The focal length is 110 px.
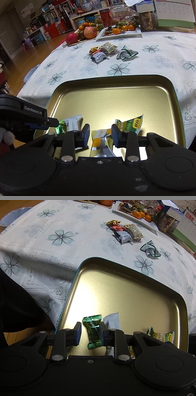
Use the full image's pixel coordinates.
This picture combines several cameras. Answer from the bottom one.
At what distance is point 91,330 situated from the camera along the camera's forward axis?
0.18m

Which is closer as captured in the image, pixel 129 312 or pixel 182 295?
pixel 129 312

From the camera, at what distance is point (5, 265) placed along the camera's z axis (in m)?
0.23

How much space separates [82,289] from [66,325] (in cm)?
7.7

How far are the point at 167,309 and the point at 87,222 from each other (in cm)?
36.6

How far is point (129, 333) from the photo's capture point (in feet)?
0.70

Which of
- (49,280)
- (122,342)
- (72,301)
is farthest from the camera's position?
(49,280)

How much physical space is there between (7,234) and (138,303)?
43.6 centimetres

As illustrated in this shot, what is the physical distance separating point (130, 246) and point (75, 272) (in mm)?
201

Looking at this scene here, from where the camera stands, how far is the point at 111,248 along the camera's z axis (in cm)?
29.4

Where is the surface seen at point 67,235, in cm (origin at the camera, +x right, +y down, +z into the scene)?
(-8.3, -17.7, 27.5)

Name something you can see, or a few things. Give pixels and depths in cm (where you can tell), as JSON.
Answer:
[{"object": "flowered tablecloth", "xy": [44, 245], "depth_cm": 24.3}, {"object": "shallow gold tin tray", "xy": [83, 260]}, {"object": "yellow-green packet", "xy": [162, 335], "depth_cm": 19.9}, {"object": "green foil candy", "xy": [93, 332], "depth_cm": 17.9}, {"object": "white packet", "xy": [112, 320], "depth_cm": 19.0}]

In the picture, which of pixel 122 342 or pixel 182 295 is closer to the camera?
pixel 122 342

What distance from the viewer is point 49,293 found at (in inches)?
10.20

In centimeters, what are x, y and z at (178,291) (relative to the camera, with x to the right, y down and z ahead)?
(28.2, -2.4, 31.7)

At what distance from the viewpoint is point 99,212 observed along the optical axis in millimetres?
373

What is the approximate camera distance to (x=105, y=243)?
29.7 cm

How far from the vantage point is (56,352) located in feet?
0.21
